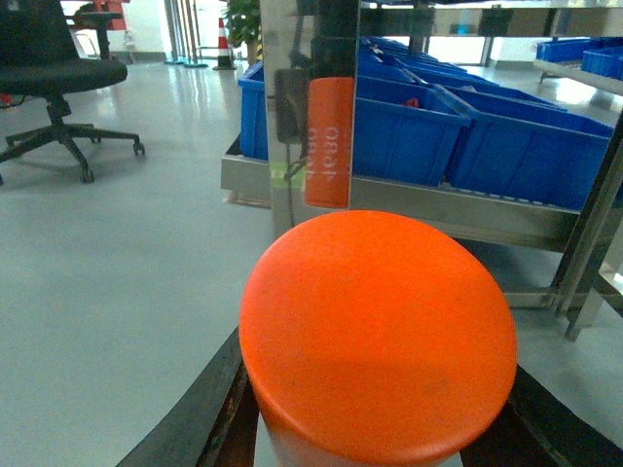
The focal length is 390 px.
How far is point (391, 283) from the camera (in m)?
0.067
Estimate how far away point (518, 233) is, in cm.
88.0
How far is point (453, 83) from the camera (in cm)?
142.5
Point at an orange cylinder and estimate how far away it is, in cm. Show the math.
Position in the image: (379, 336)
Edge pixels: (239, 338), (516, 338)
Apparent size = 516 - 239 = 277 px
True size ~ 4.7 cm
Depth = focal length * true size / apparent size = 390 * 4.7 / 277 = 6.6 cm
